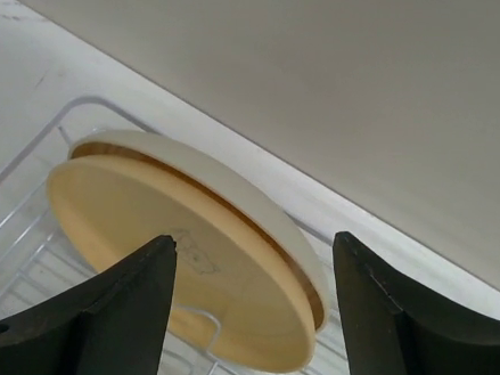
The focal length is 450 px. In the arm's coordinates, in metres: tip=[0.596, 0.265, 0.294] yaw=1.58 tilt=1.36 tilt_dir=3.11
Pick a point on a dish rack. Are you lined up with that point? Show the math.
Dish rack: pixel (2, 257)
Going straight down, the gripper lands at: (202, 350)
Offset right in the image ≈ -0.172 m
Offset up in the image ≈ 0.071 m
Image right, in the arm's axes = (cos(yaw), sin(yaw)) = (cos(1.58), sin(1.58)) = (-0.009, 1.000)
Image up, in the arm's axes = (-sin(yaw), cos(yaw)) = (-1.000, -0.009)
Move = offset right * image right + offset up * image up = -0.172 * (-0.009, 1.000) + 0.071 * (-1.000, -0.009) = (-0.069, -0.173) m
Goal = tip + move = (0.596, 0.265) + (-0.069, -0.173) = (0.527, 0.092) m
Length of the move = sqrt((-0.069)^2 + (-0.173)^2) = 0.186 m
Lined up (within 0.02 m)? 0.186 >= 0.02, so no
